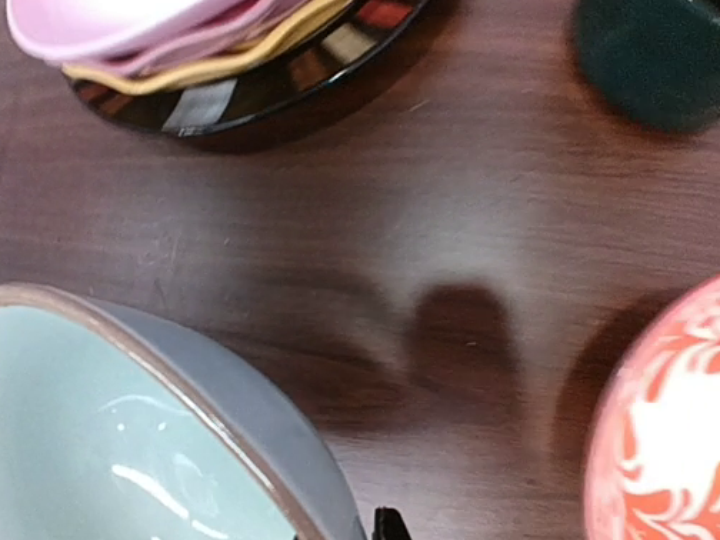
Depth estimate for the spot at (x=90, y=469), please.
4.4 inches.
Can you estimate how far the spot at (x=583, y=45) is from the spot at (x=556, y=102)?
1.1 inches.
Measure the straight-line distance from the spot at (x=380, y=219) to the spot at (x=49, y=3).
7.2 inches.
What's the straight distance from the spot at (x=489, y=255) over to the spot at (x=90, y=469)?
6.0 inches.
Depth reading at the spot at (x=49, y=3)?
6.6 inches.
